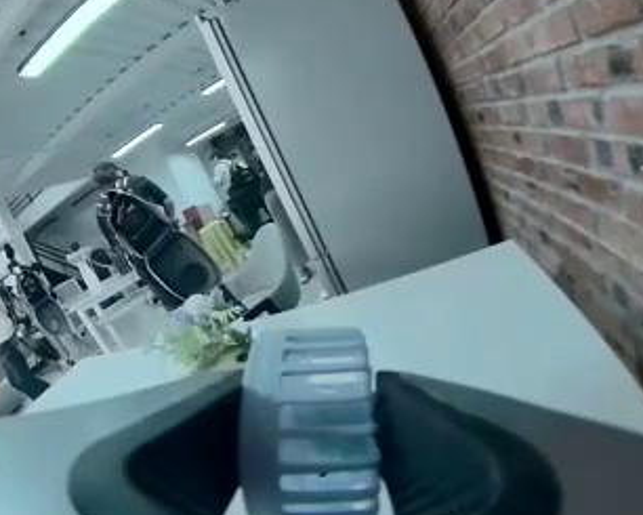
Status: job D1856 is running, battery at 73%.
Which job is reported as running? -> The job running is D1856.
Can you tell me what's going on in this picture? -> A gripper holds a pale, ribbed round object above a white table, with a brick wall to the right and people in an office-like room behind.
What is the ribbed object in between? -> The two dark gripper fingers.
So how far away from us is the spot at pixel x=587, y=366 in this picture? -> approx. 24.3 centimeters
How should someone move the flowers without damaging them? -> Gently, without crushing the petals.
